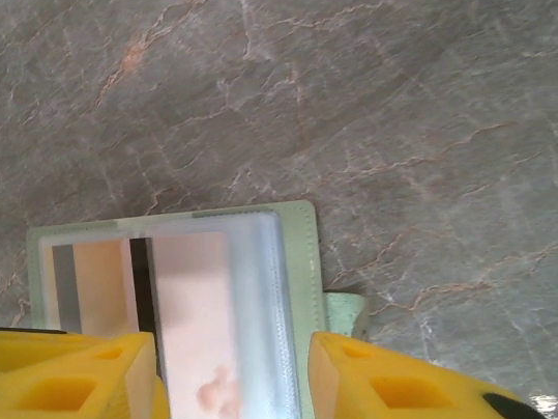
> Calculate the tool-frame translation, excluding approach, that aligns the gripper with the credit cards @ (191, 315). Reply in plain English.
Go 1.9 centimetres to the left and 6.1 centimetres down.
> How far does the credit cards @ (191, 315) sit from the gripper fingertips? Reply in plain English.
10.1 centimetres, roughly.
